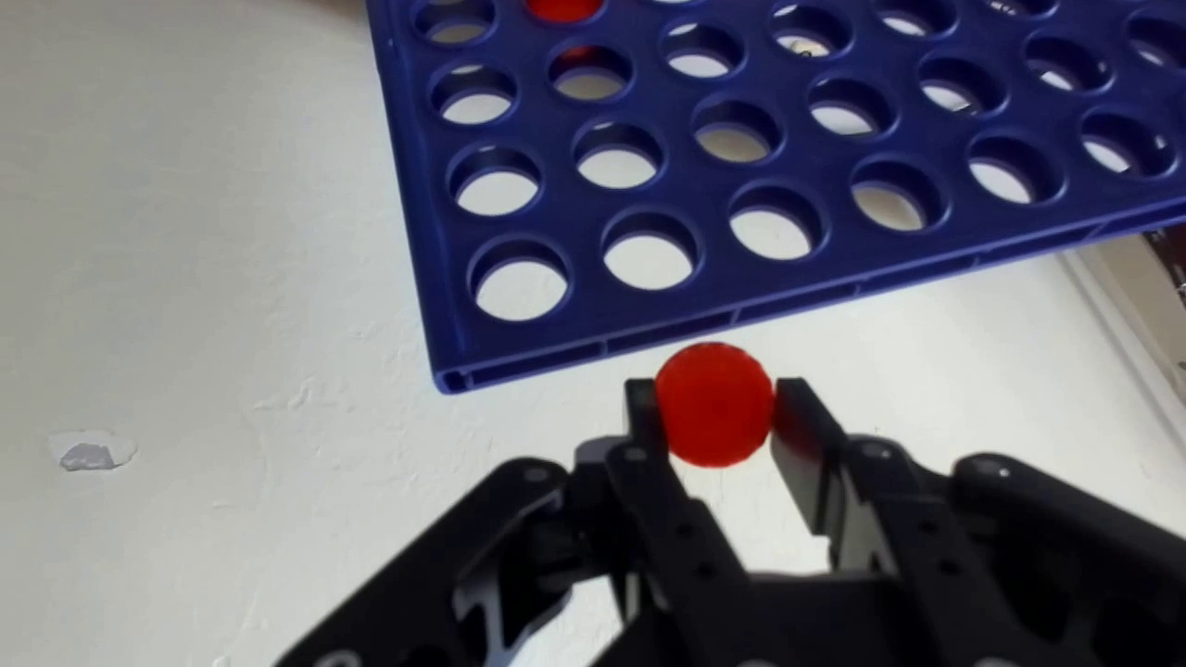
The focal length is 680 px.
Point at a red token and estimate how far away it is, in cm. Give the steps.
Pixel: (714, 387)
Edges: (703, 343), (731, 464)
Size in the image = √((731 - 703)² + (464 - 343)²) = 124 px
Physical size ≈ 2.9 cm
Depth = focal length · physical size / size in the image = 680 · 2.9 / 124 = 15.9 cm
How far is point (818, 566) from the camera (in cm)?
39.9
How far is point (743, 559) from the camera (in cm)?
36.7
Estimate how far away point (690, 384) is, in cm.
16.0
